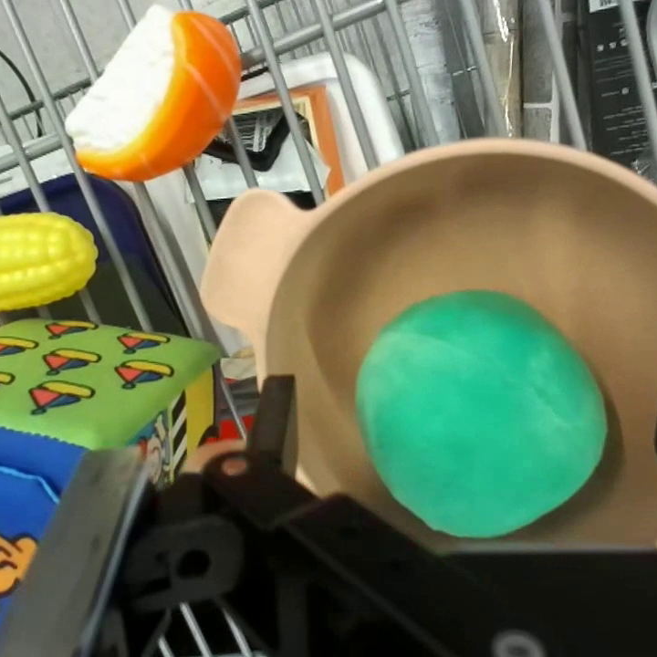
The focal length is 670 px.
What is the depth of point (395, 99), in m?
0.743
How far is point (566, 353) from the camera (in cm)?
16.8
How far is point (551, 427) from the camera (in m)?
0.162
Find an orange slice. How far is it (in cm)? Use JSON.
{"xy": [153, 110], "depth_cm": 18.6}
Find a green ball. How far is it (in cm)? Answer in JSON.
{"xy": [482, 407], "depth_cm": 16.3}
